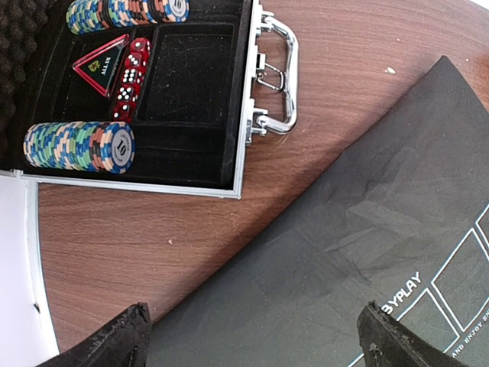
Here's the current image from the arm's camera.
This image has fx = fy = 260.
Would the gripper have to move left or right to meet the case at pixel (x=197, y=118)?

Left, I think.

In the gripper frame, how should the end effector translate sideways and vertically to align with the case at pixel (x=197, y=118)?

Shift 4.7 centimetres left and 5.6 centimetres up.

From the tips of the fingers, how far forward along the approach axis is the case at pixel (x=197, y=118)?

That'd be 14.0 centimetres.

